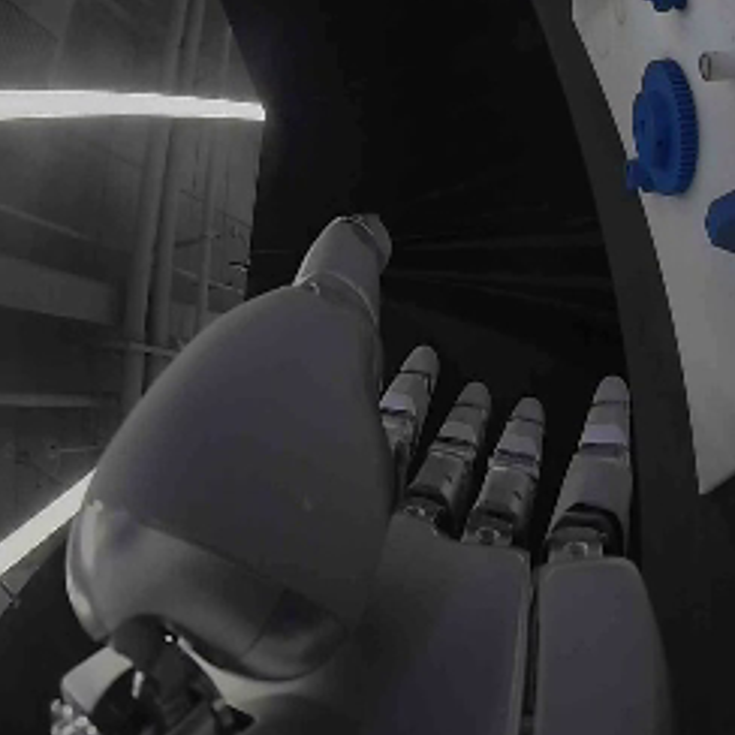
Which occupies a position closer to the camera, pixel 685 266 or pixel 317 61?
pixel 685 266

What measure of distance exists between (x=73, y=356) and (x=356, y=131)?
6.645ft

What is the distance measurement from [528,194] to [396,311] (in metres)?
0.447

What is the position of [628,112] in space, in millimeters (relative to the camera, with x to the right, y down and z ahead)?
(191, -133, 240)

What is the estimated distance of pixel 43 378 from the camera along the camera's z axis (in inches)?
77.00

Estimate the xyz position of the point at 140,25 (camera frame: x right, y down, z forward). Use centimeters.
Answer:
(-154.8, -184.4, 212.1)

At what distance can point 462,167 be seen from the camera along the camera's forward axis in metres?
1.158

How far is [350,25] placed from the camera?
4.091 ft

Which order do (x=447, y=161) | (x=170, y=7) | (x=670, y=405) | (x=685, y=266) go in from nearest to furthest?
(x=685, y=266) → (x=670, y=405) → (x=447, y=161) → (x=170, y=7)

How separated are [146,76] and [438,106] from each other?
2.240m

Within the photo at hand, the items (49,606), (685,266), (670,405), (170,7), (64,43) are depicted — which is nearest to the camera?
(685,266)

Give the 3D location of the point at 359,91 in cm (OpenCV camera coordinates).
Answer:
(-1.3, -81.8, 139.5)

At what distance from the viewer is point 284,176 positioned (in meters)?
1.493

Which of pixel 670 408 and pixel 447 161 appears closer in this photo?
pixel 670 408

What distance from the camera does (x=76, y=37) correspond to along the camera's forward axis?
1.698 metres

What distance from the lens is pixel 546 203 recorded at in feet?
3.324

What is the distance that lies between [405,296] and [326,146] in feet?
2.121

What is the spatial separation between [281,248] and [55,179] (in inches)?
62.80

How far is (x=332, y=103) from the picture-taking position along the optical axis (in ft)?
4.759

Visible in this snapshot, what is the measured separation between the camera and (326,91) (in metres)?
1.500

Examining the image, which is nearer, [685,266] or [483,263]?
[685,266]

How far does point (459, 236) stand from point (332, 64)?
79.3 cm

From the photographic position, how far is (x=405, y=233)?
117.8 cm
